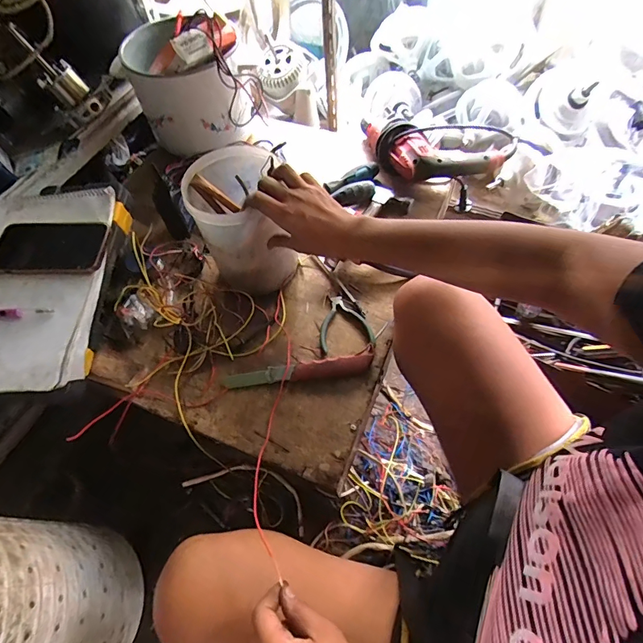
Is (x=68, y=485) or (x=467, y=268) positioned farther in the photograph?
(x=68, y=485)

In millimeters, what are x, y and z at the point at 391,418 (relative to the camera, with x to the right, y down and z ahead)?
(149, 206, 855)

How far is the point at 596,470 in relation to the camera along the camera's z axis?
9.67 inches

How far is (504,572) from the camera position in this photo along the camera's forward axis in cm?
26.0

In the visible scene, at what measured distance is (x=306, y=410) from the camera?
1.775 feet

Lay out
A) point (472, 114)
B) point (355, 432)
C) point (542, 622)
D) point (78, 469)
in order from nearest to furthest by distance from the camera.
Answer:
1. point (542, 622)
2. point (355, 432)
3. point (78, 469)
4. point (472, 114)

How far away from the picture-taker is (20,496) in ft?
2.306

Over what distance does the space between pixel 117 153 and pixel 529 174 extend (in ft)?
2.941

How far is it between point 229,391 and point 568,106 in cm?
86.4

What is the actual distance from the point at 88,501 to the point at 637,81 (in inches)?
58.07

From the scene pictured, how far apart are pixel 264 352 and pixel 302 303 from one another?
10.0 centimetres

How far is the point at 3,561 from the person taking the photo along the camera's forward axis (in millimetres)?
446

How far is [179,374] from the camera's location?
0.566 metres

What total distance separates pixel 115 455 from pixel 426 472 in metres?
0.608

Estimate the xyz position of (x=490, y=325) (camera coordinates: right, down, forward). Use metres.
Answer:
(0.211, 0.005, 0.502)

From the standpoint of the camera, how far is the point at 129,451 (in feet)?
2.629

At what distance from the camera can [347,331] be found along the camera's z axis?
0.596 metres

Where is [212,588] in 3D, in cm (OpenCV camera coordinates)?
(-11.1, 27.2, 41.4)

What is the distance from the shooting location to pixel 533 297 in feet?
1.335

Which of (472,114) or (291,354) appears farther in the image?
(472,114)

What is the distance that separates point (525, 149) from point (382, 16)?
0.599 metres

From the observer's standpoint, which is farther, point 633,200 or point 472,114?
point 472,114

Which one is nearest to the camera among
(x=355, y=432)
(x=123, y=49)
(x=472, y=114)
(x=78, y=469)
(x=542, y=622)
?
(x=542, y=622)
